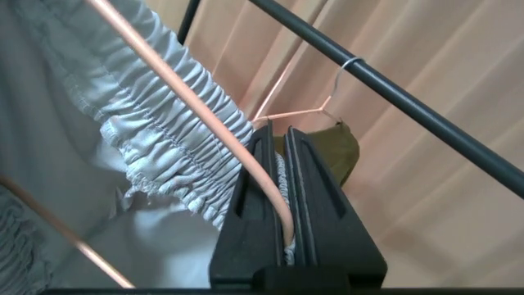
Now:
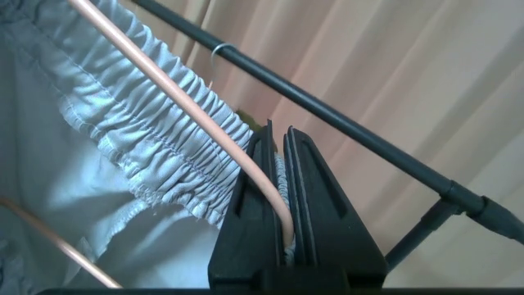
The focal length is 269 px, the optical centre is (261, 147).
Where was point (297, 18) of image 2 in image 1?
[431, 29]
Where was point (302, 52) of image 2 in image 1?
[428, 67]
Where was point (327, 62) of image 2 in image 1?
[460, 83]
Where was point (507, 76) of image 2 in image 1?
out of view
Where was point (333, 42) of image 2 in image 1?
[474, 59]
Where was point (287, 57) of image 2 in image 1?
[408, 72]
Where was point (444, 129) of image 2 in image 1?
out of view
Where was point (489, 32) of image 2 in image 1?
out of view
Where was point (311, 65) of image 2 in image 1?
[436, 84]
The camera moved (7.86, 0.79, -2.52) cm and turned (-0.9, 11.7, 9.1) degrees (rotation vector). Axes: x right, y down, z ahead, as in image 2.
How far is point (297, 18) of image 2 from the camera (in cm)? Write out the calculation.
Match in image 1: (431, 29)
Lens distortion: small
Without the rotation = (431, 29) rotated by (0.9, -11.7, -9.1) degrees = (345, 16)
Shift in x = 345 - 297 = 48 px
Pixels from centre = 345 - 261 = 84 px
Depth = (focal length * move right - pixels from centre * move ahead) / shift = (269 * 7.86 - 84 * (-2.52)) / 48 = (2114.34 - (-211.68)) / 48 = 2326.02 / 48 = 48.5 cm
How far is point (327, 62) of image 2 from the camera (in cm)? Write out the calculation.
Match in image 1: (460, 83)
Lens distortion: small
Without the rotation = (460, 83) rotated by (0.9, -11.7, -9.1) degrees = (375, 63)
Shift in x = 375 - 327 = 48 px
Pixels from centre = 375 - 261 = 114 px
Depth = (focal length * move right - pixels from centre * move ahead) / shift = (269 * 7.86 - 114 * (-2.52)) / 48 = (2114.34 - (-287.28)) / 48 = 2401.62 / 48 = 50.0 cm
